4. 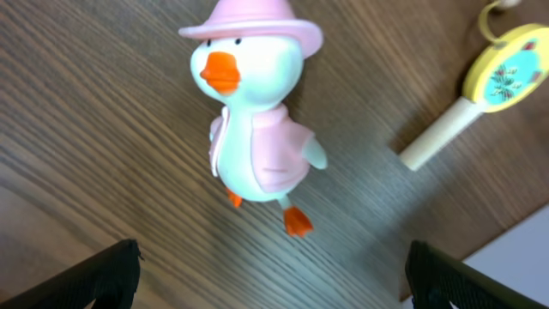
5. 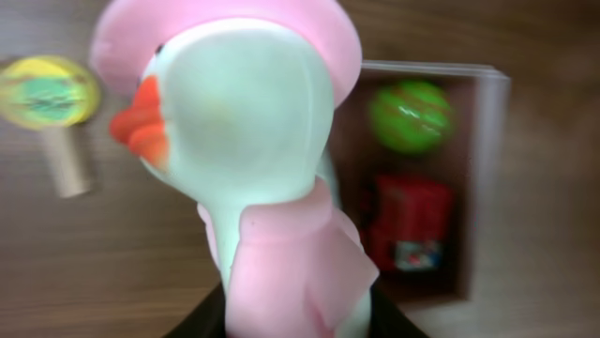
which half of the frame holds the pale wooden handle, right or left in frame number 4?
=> Right
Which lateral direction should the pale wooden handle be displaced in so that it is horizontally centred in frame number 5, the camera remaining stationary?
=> Right
